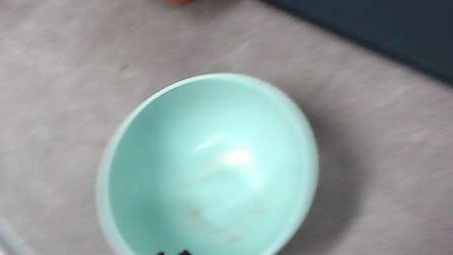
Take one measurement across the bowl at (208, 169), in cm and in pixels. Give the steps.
Real size ~ 12.6 cm
Edges: (98, 177), (316, 177)
Size in pixels = 316 - 98 = 218 px
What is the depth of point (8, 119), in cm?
38.4
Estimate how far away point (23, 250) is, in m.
0.33
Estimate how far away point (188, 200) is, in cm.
30.3
